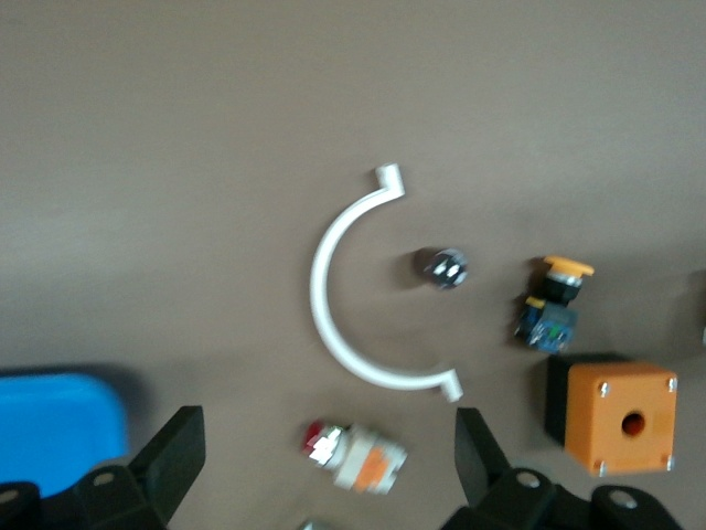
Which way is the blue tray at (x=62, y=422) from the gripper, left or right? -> left
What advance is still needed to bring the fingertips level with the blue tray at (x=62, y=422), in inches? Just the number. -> 6.3
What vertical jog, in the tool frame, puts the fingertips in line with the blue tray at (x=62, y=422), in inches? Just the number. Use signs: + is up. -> -2.8
